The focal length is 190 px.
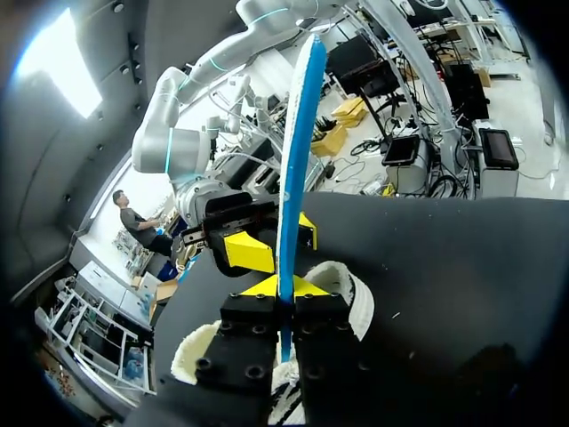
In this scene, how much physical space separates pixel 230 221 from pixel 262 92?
19.493 ft

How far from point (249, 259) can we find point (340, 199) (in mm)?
203

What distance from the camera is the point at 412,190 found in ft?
2.889

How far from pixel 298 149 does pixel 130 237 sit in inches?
203.78

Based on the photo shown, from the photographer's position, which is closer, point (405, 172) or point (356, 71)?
point (405, 172)

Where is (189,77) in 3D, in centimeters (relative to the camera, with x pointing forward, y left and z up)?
(39.6, 28.2, 38.4)

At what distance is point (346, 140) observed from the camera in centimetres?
220.9

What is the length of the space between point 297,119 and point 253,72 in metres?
6.396

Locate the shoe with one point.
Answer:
(354, 289)

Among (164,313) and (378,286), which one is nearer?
(378,286)

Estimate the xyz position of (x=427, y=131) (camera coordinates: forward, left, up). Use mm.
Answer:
(813, -838, 464)

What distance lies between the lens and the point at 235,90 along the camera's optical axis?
118.8 centimetres

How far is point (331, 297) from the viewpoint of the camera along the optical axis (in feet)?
0.271

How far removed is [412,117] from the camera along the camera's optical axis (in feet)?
2.727

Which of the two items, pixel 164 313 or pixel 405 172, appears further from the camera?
pixel 405 172

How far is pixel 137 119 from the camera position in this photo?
311.0 centimetres

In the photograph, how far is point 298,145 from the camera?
62 mm

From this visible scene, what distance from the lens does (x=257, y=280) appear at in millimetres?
307
